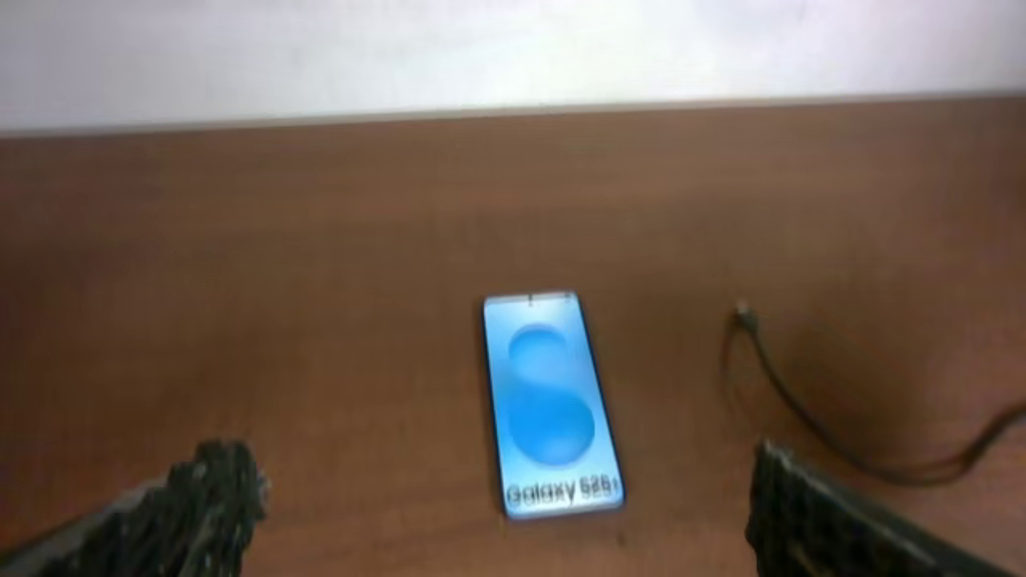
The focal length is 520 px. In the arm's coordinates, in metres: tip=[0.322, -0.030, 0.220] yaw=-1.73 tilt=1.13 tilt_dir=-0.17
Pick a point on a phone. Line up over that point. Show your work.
Phone: at (553, 438)
Where the gripper would land: below the picture
Gap right in the picture ≈ 0.033 m
Gap up in the picture ≈ 0.103 m
Picture right, in the arm's axes = (cos(yaw), sin(yaw)) = (cos(-1.73), sin(-1.73)) = (-0.159, -0.987)
Picture up, in the arm's axes = (-sin(yaw), cos(yaw)) = (0.987, -0.159)
Move = gap right × picture right + gap up × picture up = 0.033 × (-0.159, -0.987) + 0.103 × (0.987, -0.159) = (0.096, -0.049) m
Target = tip + move = (0.322, -0.030) + (0.096, -0.049) = (0.418, -0.079) m
Distance to move = √(0.096² + (-0.049)²) = 0.108 m
Lined up before the move (within 0.02 m)? 0.108 ≥ 0.02, so no
